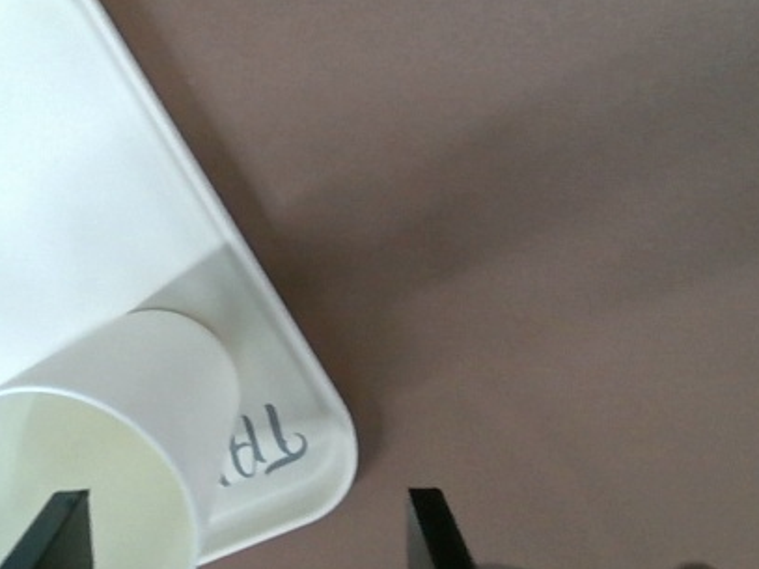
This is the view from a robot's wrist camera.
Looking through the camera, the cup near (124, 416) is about 7 inches away.
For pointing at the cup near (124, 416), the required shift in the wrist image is up.
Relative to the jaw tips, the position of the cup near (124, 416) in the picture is higher.
